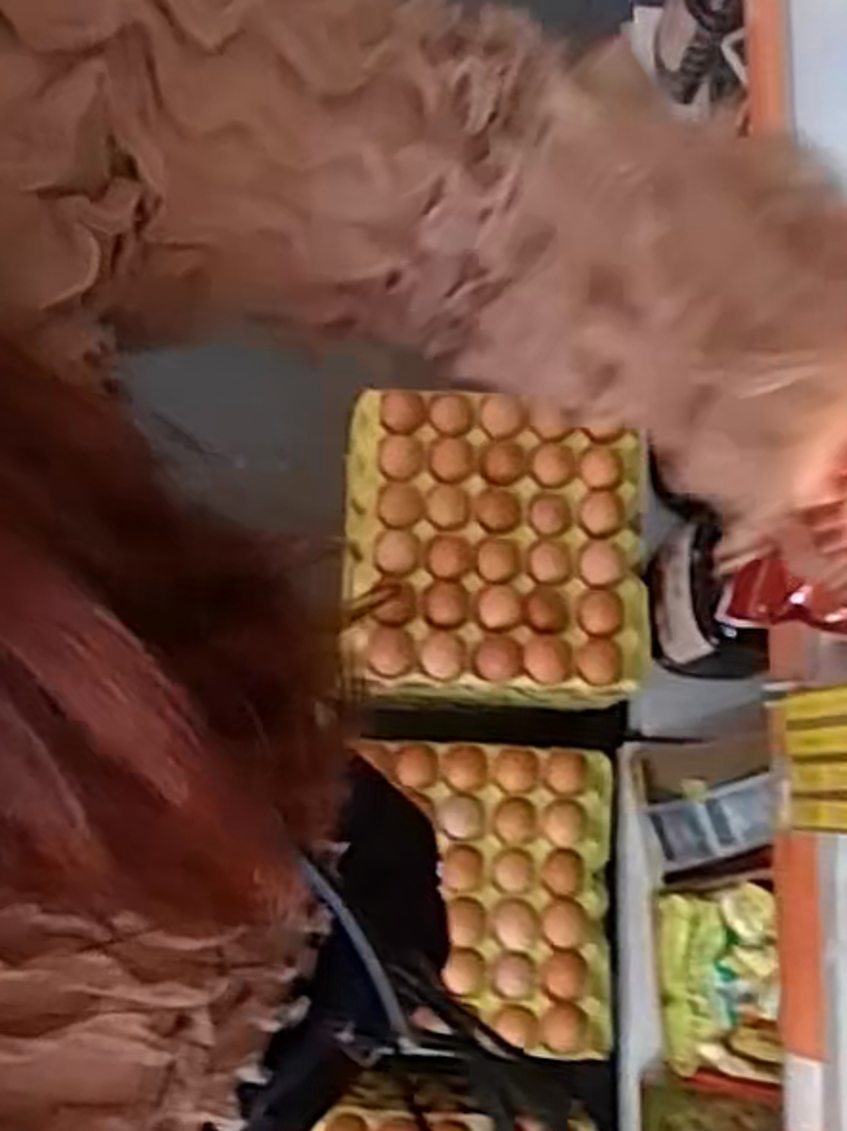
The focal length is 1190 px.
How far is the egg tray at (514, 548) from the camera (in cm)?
118.2
